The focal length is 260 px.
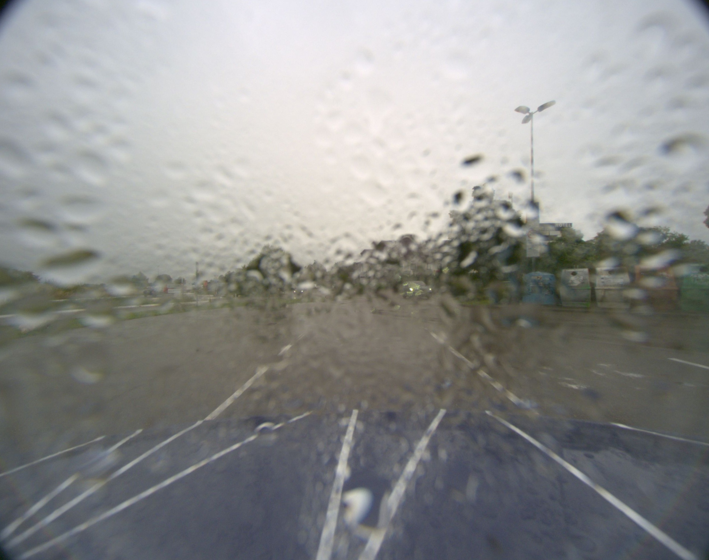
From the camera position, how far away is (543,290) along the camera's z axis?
1187 cm

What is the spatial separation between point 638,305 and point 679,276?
151 centimetres

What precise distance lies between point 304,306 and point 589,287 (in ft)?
47.9

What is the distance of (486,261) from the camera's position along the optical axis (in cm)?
1561

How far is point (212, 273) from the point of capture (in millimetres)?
47745

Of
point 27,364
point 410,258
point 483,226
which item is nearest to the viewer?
point 27,364

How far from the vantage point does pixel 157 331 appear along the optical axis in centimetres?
915

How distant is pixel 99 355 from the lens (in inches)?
243

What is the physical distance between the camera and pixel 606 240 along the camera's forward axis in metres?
42.4

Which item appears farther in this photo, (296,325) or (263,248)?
(263,248)

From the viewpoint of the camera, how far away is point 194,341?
24.8ft

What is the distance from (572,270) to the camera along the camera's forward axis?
1259 centimetres

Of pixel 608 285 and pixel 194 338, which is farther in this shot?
pixel 608 285

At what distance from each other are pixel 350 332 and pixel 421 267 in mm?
56591

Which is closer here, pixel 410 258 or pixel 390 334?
pixel 390 334

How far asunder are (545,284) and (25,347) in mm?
18516

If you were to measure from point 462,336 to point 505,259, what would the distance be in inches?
388

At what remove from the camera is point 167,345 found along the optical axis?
23.3 feet

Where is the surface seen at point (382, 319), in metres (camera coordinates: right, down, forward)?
(1.17, 1.66, 10.83)

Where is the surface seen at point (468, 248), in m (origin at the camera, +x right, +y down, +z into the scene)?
(7.25, -1.98, 16.37)

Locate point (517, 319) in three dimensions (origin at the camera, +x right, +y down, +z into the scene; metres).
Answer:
(6.28, 1.51, 9.91)

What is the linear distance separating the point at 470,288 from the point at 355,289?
17744mm

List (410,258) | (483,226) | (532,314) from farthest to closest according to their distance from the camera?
(410,258)
(483,226)
(532,314)
